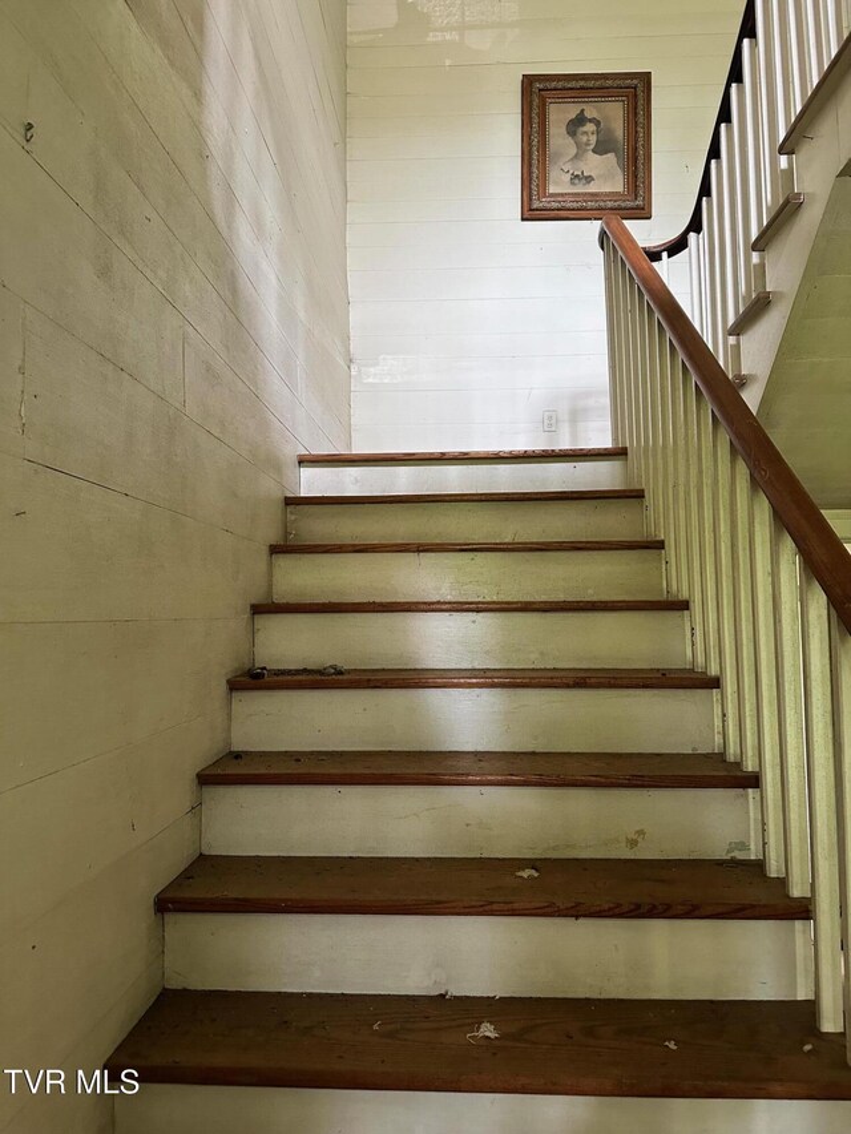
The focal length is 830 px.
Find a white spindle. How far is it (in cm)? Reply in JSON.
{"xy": [766, 687], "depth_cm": 154.3}
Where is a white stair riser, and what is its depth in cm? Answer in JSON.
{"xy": [489, 956], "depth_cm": 145.9}
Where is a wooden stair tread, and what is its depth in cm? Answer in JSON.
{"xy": [482, 887], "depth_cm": 149.9}
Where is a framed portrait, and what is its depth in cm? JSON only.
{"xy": [585, 146], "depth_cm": 379.6}
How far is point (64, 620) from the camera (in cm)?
122.0
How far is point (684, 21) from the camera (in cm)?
376.0
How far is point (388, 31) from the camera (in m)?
3.790
